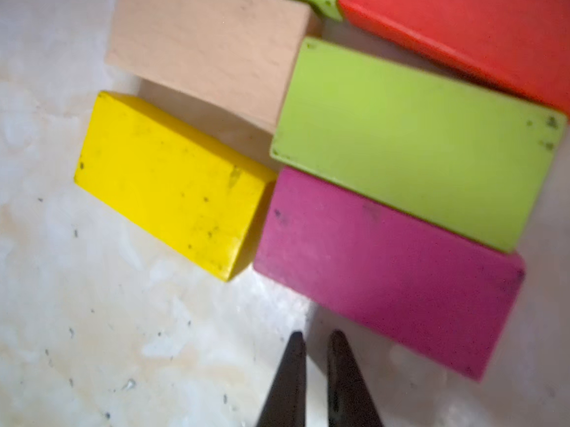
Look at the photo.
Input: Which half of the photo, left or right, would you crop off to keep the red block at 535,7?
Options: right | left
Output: left
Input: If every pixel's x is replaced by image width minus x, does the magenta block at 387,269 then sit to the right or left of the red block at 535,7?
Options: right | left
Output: right
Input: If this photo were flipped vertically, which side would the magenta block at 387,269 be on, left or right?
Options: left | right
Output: right
